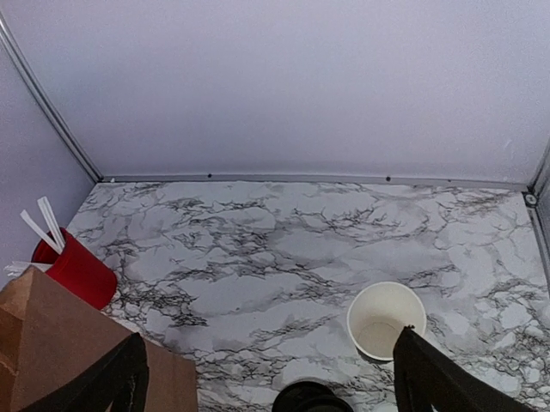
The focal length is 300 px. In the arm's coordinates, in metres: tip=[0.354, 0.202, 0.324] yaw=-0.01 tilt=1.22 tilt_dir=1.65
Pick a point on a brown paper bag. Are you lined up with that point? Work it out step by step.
Brown paper bag: pixel (54, 335)
Where the gripper would land if lowered vertically: (326, 404)
Offset right in the picture ~ -0.175 m
Offset up in the picture ~ 0.017 m
Picture right, in the arm's axes = (cos(yaw), sin(yaw)) = (cos(-0.01), sin(-0.01)) = (1.000, -0.010)
Picture up, in the arm's axes = (-sin(yaw), cos(yaw)) = (0.010, 1.000)
Move = offset right * picture right + offset up * picture up = -0.175 * (1.000, -0.010) + 0.017 * (0.010, 1.000) = (-0.175, 0.019) m
Goal = tip + move = (0.354, 0.202) + (-0.175, 0.019) = (0.179, 0.221) m
Length of the move = sqrt((-0.175)**2 + 0.019**2) = 0.176 m
Lined up (within 0.02 m)? 0.176 >= 0.02, so no
